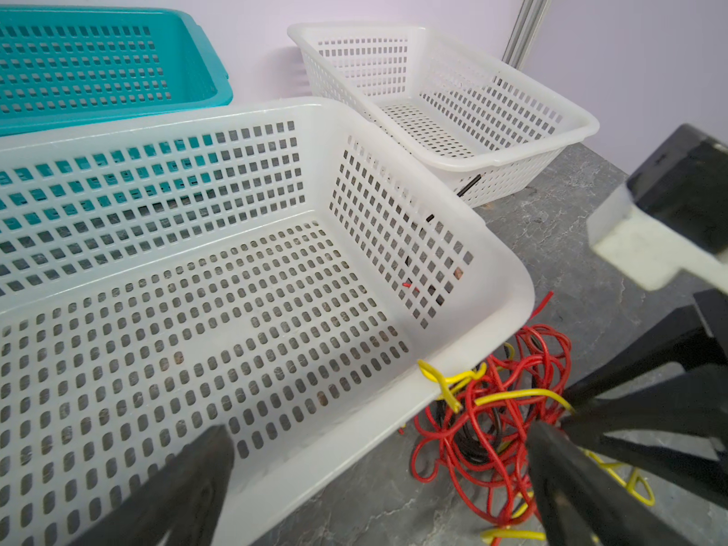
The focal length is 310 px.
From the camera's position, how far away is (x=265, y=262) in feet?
0.968

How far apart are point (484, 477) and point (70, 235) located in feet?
1.141

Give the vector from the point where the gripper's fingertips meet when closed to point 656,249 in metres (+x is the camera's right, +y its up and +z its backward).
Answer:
(0.099, 0.057, -0.008)

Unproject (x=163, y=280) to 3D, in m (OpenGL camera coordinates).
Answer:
(-0.173, -0.006, -0.271)

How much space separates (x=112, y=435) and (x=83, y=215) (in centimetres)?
15.4

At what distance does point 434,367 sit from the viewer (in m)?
0.141

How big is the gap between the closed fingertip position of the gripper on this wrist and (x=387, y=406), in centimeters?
3.5

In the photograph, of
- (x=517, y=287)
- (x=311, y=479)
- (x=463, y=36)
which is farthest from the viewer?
(x=463, y=36)

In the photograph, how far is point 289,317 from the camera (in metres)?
0.263

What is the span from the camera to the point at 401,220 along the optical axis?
0.830 feet

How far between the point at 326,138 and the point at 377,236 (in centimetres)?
10.5

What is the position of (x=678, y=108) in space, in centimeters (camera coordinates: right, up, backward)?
(49.7, 24.3, -46.6)

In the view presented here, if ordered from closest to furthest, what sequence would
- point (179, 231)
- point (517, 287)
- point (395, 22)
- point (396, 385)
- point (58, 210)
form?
point (396, 385)
point (517, 287)
point (58, 210)
point (179, 231)
point (395, 22)

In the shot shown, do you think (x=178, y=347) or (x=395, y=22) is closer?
(x=178, y=347)

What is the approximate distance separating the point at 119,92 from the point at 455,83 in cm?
47.8

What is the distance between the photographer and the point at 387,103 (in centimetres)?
53.1

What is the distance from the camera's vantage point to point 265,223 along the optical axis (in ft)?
1.045

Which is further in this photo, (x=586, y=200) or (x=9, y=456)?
(x=586, y=200)

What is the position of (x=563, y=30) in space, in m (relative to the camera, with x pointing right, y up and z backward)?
(0.387, 0.441, -0.579)

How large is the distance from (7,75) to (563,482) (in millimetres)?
596

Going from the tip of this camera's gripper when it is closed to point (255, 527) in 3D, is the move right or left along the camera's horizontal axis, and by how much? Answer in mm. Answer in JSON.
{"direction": "left", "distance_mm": 37}

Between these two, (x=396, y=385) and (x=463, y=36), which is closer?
(x=396, y=385)

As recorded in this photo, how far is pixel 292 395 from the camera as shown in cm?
22.8

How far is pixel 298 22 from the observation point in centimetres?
46.5

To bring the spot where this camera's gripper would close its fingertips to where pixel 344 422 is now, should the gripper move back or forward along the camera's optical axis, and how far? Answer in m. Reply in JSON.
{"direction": "forward", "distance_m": 0.029}

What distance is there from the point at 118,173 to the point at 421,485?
30.6 cm

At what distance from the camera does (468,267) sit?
0.208 m
